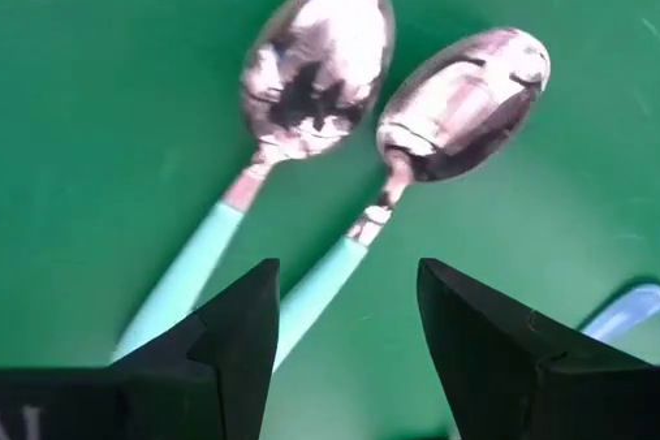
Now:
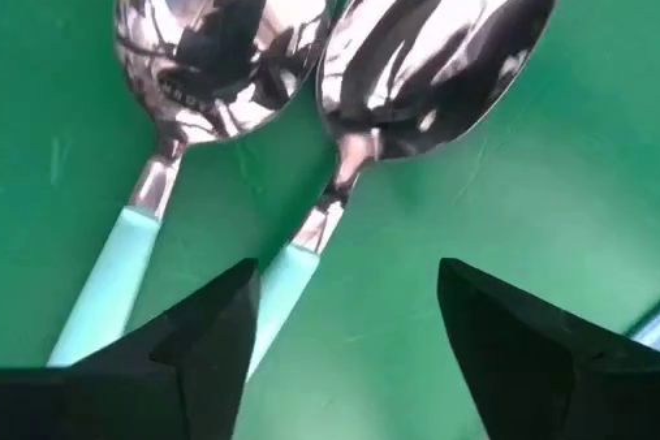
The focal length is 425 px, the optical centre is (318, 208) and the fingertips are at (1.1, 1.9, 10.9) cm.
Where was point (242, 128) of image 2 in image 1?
[318, 150]
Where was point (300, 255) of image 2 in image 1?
[353, 246]
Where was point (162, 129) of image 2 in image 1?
[258, 146]
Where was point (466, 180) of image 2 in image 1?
[476, 199]
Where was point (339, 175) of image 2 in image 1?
[387, 189]
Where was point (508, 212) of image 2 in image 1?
[501, 225]
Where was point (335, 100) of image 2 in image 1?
[391, 138]
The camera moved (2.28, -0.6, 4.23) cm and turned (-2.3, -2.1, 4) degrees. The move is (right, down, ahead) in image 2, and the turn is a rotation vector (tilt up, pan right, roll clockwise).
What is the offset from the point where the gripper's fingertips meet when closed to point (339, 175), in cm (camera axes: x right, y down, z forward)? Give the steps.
In image 1: (387, 189)
Lens distortion: small
With the camera's turn undone = (387, 189) rotated by (2.3, 2.1, -4) degrees = (401, 166)
Shift in x = 401 - 339 = 62 px
Pixels from centre = 401 - 318 = 83 px
Depth = (focal length * move right - pixels from centre * move ahead) / shift = (425 * 2.28 - 83 * 4.23) / 62 = (969 - 351.09) / 62 = 617.91 / 62 = 10.0 cm
Right of the camera = (x - centre x) * depth / focal length = (339 - 318) * 10.0 / 425 = 0.5 cm
Down from the camera = (y - centre y) * depth / focal length = (175 - 208) * 10.0 / 425 = -0.8 cm
Offset = (right, down, depth) - fingertips = (0.5, -0.8, 10.0) - (1.1, 1.9, 10.9) = (-0.6, -2.7, -0.9) cm
Between the fingers? no
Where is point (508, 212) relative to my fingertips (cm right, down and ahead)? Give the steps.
In image 1: (501, 225)
Lens distortion: small
With the camera's turn undone = (501, 225) rotated by (2.3, 2.1, -4) degrees = (520, 195)
Shift in y = 195 - 212 = -17 px
Pixels from centre = 195 - 208 = -13 px
Depth = (focal length * move down - pixels from centre * move ahead) / shift = (425 * (-0.6) - (-13) * 4.23) / (-17) = (-255 - (-54.99)) / (-17) = -200.01 / (-17) = 11.8 cm
Right of the camera = (x - centre x) * depth / focal length = (508 - 318) * 11.8 / 425 = 5.3 cm
Down from the camera = (y - centre y) * depth / focal length = (212 - 208) * 11.8 / 425 = 0.1 cm
Offset = (right, down, depth) - fingertips = (5.3, 0.1, 11.8) - (1.1, 1.9, 10.9) = (4.2, -1.8, 0.9) cm
Between the fingers? maybe
